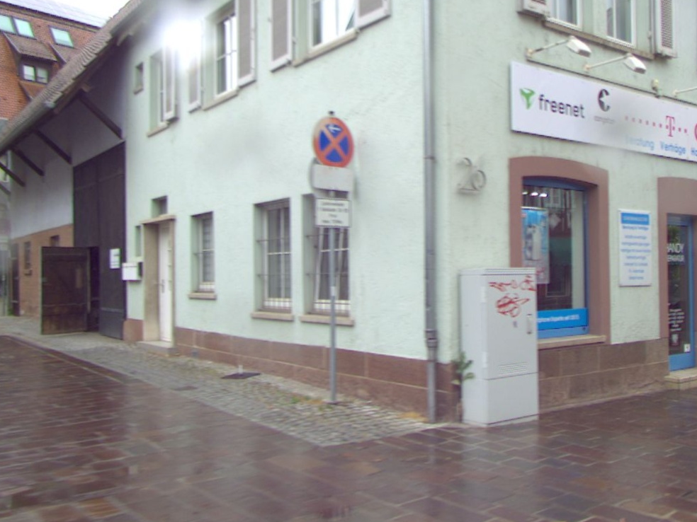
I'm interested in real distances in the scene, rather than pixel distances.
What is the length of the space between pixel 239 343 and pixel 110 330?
597cm

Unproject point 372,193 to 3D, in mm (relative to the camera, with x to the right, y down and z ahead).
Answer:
(271, -727, 7842)

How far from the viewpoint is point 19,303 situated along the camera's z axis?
22.5 meters

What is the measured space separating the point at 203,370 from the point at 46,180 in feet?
39.7

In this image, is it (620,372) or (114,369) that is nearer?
(620,372)

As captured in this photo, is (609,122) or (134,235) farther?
(134,235)

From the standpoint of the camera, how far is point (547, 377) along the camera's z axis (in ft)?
25.1

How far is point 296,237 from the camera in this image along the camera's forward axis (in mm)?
9080

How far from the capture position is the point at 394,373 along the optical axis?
7.55 metres

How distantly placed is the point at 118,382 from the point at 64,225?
33.4 ft

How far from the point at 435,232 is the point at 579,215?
8.71 ft

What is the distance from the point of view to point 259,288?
9965 millimetres

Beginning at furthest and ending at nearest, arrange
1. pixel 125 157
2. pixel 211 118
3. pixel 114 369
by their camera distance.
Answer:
pixel 125 157 > pixel 211 118 > pixel 114 369

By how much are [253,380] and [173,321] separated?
3697 mm

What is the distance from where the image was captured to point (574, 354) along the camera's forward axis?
793 centimetres

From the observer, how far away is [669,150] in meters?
9.15

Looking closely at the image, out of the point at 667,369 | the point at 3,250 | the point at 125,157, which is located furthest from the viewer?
the point at 3,250

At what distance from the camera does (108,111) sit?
1512cm

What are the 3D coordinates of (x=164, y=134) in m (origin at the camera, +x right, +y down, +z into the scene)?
(-3.30, -2.20, 12.56)

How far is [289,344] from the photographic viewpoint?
922 centimetres

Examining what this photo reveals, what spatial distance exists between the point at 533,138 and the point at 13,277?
20077 millimetres

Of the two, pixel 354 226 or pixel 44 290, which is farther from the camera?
pixel 44 290

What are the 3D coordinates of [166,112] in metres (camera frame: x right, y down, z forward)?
(-3.19, -2.49, 12.22)
